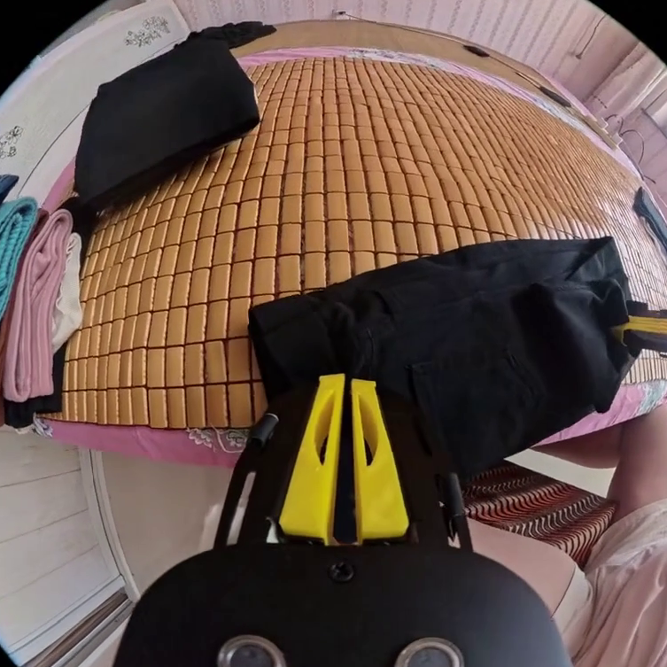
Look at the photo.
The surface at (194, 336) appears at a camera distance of 0.223 m.
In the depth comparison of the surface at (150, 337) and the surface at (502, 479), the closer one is the surface at (150, 337).
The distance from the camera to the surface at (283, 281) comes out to 0.234 m.
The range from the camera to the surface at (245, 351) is 0.216 m.
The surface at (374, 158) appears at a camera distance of 0.285 m.
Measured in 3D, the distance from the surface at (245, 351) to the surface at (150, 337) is 0.115 m.
